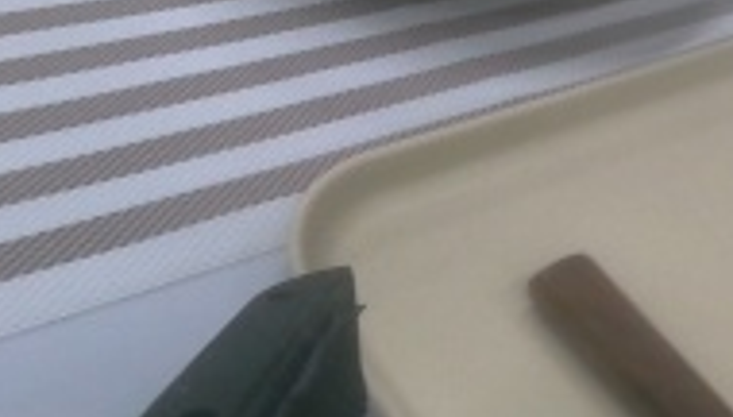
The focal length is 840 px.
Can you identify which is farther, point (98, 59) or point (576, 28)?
point (576, 28)

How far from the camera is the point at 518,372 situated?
0.175 meters

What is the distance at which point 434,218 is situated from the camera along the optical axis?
0.208 meters

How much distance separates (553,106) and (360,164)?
0.060 metres

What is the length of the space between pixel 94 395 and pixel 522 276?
93 mm

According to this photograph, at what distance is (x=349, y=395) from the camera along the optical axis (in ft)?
0.303

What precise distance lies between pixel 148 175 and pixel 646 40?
16.8 cm

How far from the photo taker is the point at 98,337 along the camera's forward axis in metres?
0.185

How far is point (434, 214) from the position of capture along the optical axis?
0.210m

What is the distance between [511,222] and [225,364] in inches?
5.44

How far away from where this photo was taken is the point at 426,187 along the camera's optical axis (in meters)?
0.215

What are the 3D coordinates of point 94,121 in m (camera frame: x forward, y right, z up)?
(0.235, -0.067, 0.022)

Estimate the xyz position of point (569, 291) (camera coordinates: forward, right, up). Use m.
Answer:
(0.186, 0.046, -0.019)

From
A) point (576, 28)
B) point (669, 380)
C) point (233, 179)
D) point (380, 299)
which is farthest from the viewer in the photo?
point (576, 28)

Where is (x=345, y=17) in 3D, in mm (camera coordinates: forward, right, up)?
(279, -5, 60)

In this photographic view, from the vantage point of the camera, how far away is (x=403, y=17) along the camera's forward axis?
281 millimetres

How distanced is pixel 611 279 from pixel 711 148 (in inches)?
2.65

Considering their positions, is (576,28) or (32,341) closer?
(32,341)

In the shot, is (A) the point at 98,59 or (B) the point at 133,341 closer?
(B) the point at 133,341

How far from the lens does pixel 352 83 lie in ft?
0.834

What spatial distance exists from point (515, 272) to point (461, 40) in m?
0.104

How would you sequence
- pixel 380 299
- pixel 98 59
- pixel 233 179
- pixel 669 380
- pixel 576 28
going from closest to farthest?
pixel 669 380, pixel 380 299, pixel 233 179, pixel 98 59, pixel 576 28

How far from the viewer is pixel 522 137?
8.96 inches
